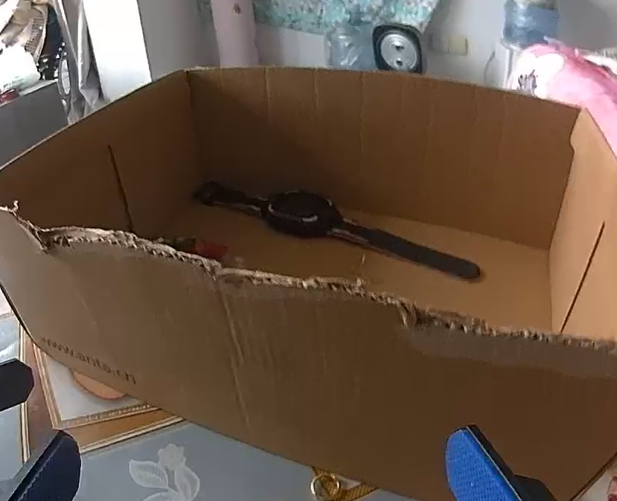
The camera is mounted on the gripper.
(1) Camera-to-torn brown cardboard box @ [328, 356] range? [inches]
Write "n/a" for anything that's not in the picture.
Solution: Roughly 4.9in from the viewpoint.
